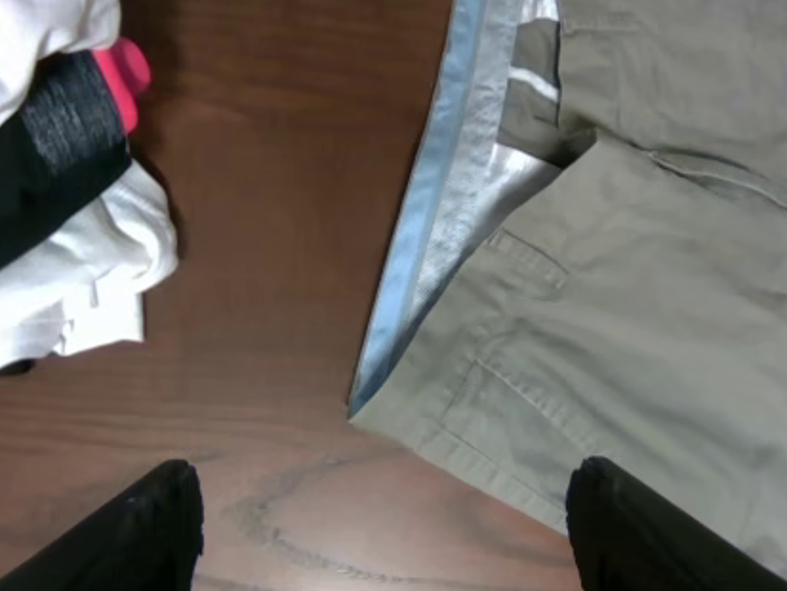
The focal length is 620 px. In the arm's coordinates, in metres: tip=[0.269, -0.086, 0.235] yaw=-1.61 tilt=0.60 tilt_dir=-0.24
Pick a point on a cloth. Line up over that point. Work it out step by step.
Cloth: pixel (50, 161)
Spot straight below the gripper: (325, 392)
Error right in the picture: about -0.122 m
Error up in the picture: about 0.100 m
Picture right, in the arm's axes = (cos(yaw), sin(yaw)) = (cos(-1.61), sin(-1.61)) = (-0.039, -0.999)
Picture up, in the arm's axes = (-sin(yaw), cos(yaw)) = (0.999, -0.039)
Move = error right * picture right + error up * picture up = -0.122 * (-0.039, -0.999) + 0.100 * (0.999, -0.039) = (0.105, 0.118) m
New position = tip + move = (0.269, -0.086) + (0.105, 0.118) = (0.374, 0.032) m
Distance to move = sqrt(0.105^2 + 0.118^2) = 0.158 m
Already lined up (within 0.02 m)? 0.158 >= 0.02, so no
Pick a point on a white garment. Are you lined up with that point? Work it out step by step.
White garment: pixel (60, 304)
Spot straight below the gripper: (325, 392)
Error right in the picture: about -0.129 m
Error up in the picture: about 0.043 m
Picture right, in the arm's axes = (cos(yaw), sin(yaw)) = (cos(-1.61), sin(-1.61)) = (-0.039, -0.999)
Picture up, in the arm's axes = (-sin(yaw), cos(yaw)) = (0.999, -0.039)
Move = error right * picture right + error up * picture up = -0.129 * (-0.039, -0.999) + 0.043 * (0.999, -0.039) = (0.048, 0.127) m
New position = tip + move = (0.269, -0.086) + (0.048, 0.127) = (0.317, 0.041) m
Distance to move = sqrt(0.048^2 + 0.127^2) = 0.136 m
Lined up (within 0.02 m)? 0.136 >= 0.02, so no
